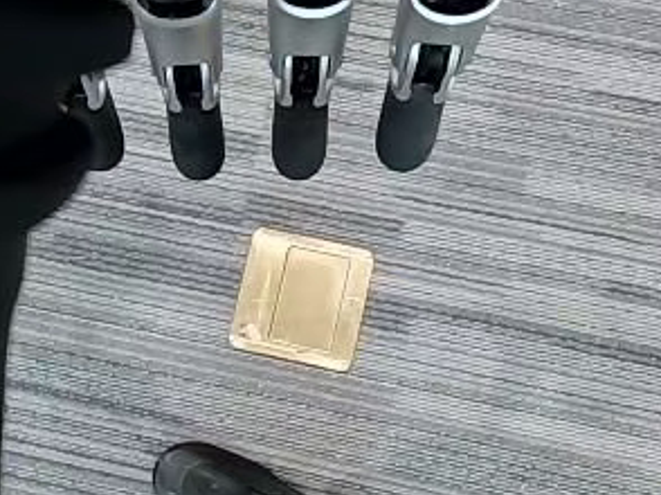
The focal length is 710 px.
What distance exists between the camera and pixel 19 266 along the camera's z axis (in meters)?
0.072

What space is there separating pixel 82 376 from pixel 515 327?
0.365 m

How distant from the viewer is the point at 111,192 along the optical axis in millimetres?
595

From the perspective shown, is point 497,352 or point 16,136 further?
point 497,352

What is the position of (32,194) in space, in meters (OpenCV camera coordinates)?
(-0.028, -0.005, 0.065)

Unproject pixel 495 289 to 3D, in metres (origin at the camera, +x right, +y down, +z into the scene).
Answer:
(0.136, 0.037, 0.614)

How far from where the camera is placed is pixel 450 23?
154 mm

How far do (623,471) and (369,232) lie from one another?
11.21 inches

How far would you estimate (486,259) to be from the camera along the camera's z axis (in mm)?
618

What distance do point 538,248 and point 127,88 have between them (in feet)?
1.228

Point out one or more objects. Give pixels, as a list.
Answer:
- small brass floor plate (304, 298)

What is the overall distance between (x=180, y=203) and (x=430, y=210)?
209mm

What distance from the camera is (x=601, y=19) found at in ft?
2.135

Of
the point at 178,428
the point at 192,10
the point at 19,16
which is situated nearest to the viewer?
the point at 19,16

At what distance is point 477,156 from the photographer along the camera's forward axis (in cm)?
62.2

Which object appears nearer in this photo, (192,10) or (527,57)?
(192,10)

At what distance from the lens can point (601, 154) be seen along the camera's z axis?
0.640 metres

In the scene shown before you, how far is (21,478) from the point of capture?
0.541 metres
